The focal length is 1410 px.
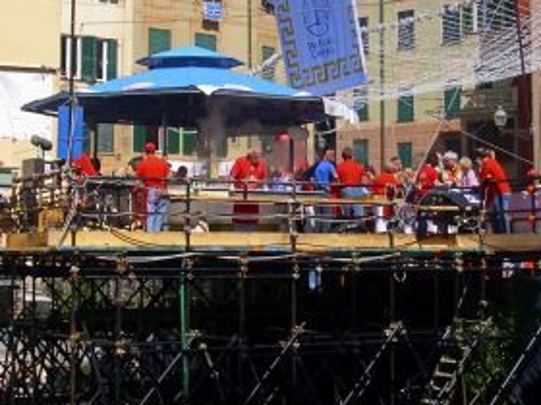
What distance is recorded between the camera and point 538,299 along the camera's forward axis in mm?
26241

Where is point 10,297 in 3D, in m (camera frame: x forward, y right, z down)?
(30.08, -5.50, 2.02)

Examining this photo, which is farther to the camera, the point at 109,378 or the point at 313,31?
the point at 109,378

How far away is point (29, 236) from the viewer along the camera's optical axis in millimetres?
22333

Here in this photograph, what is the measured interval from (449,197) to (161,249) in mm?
6432

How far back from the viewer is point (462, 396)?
26.6 metres

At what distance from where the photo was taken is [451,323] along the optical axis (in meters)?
26.8

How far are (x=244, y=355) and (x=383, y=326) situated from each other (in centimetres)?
445

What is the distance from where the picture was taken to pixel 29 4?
50.4 metres

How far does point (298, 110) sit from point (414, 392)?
5.96 metres

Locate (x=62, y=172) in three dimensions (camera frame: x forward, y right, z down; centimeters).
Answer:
(2247, -330, -48)

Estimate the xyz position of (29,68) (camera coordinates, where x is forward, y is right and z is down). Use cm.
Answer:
(5031, -860, -479)

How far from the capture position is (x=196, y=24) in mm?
56465

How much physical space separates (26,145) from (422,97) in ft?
46.7

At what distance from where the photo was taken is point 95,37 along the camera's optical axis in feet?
176

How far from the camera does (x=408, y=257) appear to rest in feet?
81.8

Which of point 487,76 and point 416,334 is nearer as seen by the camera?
point 416,334

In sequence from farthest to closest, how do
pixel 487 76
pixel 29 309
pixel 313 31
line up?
pixel 487 76 → pixel 29 309 → pixel 313 31

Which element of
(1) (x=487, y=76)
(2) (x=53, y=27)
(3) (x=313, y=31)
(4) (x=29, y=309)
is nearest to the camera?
(3) (x=313, y=31)

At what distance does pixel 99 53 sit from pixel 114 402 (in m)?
33.3

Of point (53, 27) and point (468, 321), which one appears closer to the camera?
point (468, 321)

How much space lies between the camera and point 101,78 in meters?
53.8

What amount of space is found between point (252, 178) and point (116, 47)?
30.4 m
